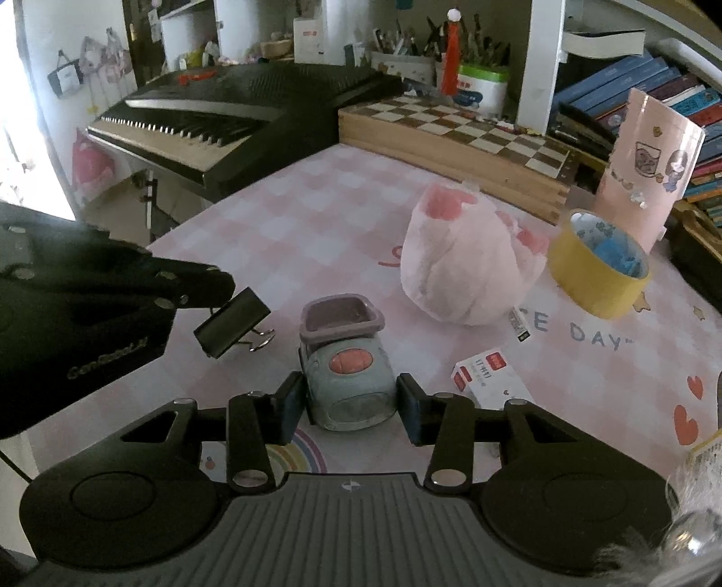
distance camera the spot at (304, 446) About 0.156 metres.
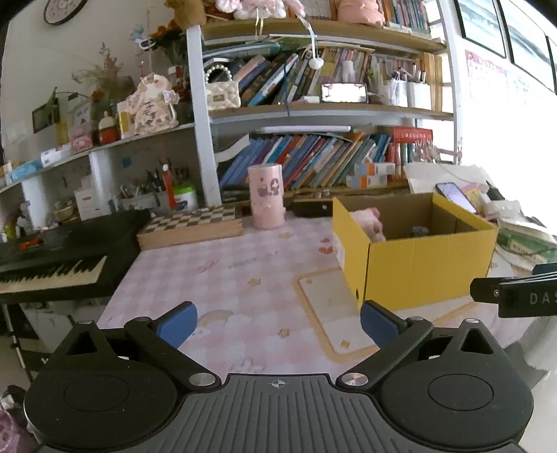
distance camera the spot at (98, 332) About 0.073 metres.
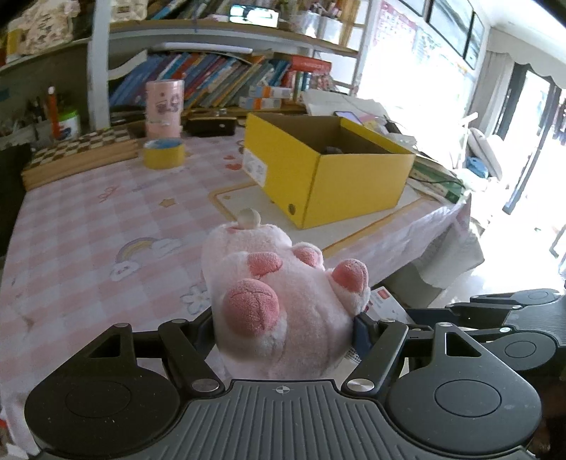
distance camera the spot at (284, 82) About 0.840 metres.
